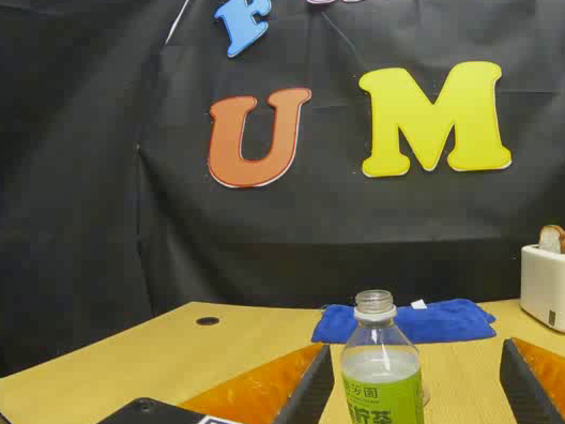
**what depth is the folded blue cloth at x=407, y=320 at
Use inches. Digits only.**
22.1

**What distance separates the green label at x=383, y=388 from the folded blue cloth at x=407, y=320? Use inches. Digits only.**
16.9

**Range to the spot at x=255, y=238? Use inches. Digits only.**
31.9

